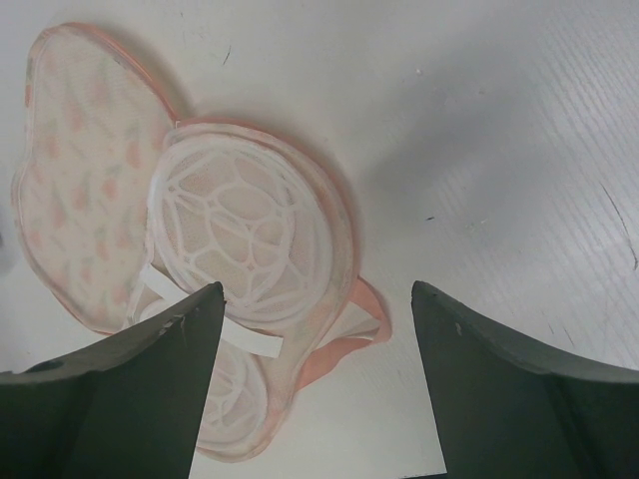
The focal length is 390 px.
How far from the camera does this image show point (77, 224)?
1.268ft

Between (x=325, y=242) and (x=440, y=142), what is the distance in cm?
9.8

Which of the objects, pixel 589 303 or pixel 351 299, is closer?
pixel 589 303

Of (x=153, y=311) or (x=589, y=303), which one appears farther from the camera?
(x=153, y=311)

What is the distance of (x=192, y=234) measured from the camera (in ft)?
1.04

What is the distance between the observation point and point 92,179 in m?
0.35

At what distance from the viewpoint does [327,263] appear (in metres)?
0.27

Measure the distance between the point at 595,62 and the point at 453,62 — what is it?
0.204 feet

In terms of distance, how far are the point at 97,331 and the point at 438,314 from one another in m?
0.43

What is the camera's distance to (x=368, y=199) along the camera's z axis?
0.24 metres

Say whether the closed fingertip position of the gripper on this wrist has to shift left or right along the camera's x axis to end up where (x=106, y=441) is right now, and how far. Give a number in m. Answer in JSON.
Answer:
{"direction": "left", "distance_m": 0.037}

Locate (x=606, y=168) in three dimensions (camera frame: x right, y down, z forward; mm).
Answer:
(138, -37, 186)

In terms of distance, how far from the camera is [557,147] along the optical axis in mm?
192

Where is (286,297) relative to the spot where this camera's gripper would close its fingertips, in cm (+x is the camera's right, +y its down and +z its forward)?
(-2.5, 2.3, 14.8)

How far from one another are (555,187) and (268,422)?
0.987 feet

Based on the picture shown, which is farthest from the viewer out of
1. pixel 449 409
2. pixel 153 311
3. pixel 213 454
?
pixel 213 454

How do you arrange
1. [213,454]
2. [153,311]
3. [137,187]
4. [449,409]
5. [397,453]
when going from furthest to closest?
[213,454]
[153,311]
[137,187]
[397,453]
[449,409]

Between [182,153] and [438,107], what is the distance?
0.604 ft

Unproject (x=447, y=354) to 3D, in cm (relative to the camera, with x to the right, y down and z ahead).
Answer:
(3.6, 3.1, 11.0)

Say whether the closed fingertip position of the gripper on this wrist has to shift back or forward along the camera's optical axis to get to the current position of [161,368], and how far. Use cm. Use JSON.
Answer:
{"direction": "back", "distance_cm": 5.8}

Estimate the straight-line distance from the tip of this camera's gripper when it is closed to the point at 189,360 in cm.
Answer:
5.5

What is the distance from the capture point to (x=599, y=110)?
18.0 centimetres

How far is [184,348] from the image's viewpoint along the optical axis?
0.11 m

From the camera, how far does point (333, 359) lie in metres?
0.30

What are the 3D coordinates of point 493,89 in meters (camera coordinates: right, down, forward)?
(0.088, -0.079, 0.196)

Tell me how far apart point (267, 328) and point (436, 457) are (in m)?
0.16

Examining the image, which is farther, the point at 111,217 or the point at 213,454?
the point at 213,454
